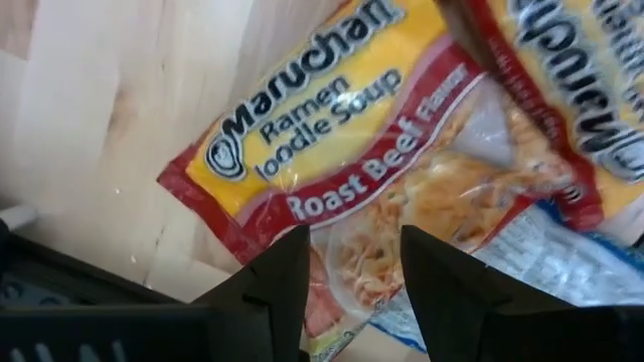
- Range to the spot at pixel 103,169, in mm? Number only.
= 182
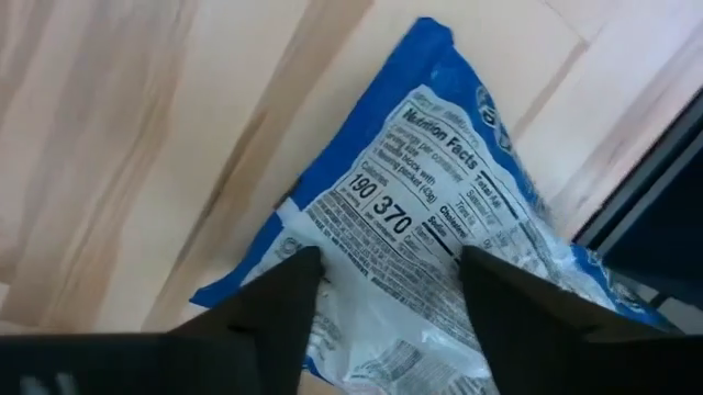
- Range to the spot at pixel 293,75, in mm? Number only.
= 129
